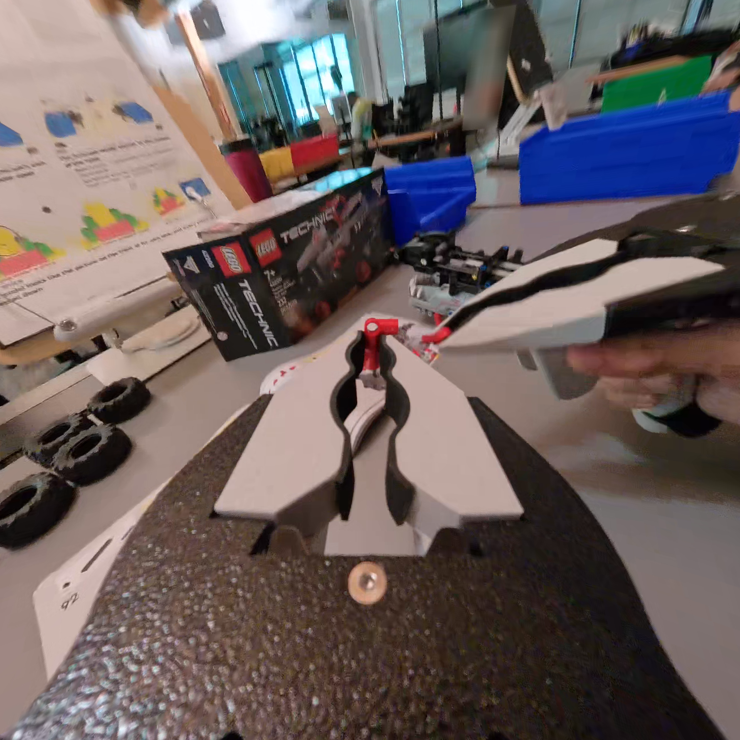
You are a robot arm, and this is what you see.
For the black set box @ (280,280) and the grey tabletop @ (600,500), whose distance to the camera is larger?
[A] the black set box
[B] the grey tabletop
A
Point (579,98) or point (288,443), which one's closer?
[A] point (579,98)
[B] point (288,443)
B
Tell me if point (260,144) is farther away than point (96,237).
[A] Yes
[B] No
A
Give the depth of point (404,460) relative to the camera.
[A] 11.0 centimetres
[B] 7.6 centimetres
B
